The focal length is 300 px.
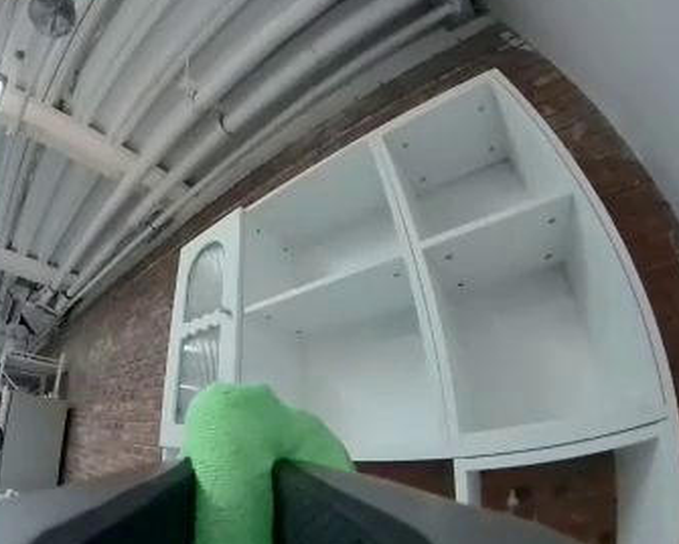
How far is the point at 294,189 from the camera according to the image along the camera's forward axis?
80.9cm

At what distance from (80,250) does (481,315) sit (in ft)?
7.995

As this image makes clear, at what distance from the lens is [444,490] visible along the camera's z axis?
608 millimetres

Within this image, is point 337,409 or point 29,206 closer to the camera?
point 337,409

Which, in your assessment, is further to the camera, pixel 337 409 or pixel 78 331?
pixel 78 331

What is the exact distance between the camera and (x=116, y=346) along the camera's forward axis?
1708 mm

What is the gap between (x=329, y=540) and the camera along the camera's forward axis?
2.57 inches

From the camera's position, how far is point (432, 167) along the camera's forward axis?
2.582ft

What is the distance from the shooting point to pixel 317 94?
1257mm

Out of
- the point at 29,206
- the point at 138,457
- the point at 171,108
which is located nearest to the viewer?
the point at 138,457

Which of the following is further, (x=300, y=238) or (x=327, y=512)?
(x=300, y=238)

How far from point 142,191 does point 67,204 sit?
102.6 centimetres

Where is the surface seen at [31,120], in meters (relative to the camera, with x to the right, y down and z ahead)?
(-1.529, -0.898, 1.019)

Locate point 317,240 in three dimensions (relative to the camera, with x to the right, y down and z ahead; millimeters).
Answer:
(-68, -100, 983)

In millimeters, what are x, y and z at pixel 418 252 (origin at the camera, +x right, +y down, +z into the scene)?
(134, -33, 545)

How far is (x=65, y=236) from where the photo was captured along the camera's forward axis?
2.064 m

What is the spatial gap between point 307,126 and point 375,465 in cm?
138.6

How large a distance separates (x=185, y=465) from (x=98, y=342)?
8.848 feet

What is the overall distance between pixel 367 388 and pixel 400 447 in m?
0.307

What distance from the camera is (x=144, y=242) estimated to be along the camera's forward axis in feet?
5.947

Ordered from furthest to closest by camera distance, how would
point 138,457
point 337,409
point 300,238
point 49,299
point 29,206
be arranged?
point 49,299
point 29,206
point 138,457
point 300,238
point 337,409

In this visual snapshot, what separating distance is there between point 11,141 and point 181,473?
2526mm

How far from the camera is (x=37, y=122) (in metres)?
1.050
